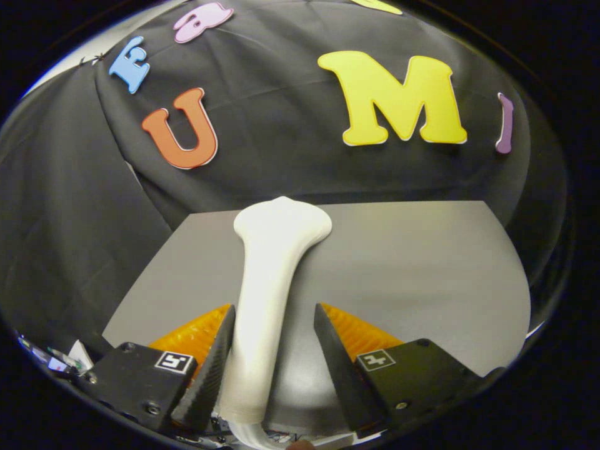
Q1. is point column 337, row 227 nearer to camera compared to the small square marker seen at column 174, row 362
[A] Yes
[B] No
A1. [B]

Q2. For point column 202, row 218 and point column 364, row 139, which is farther from the camera?
[A] point column 364, row 139
[B] point column 202, row 218
A2. [A]

Q3. I'd like the distance from the camera to point column 154, row 201.
[A] 71.1cm
[B] 38.1cm
A3. [A]

Q4. From the camera, how far is point column 150, row 205?
[A] 108.1cm
[B] 241.9cm
[C] 161.7cm
[D] 72.3cm
A4. [D]

Q5. For this image, is the camera closer to point column 145, row 209 or not, when compared with point column 369, row 135?
[A] No
[B] Yes
A5. [A]

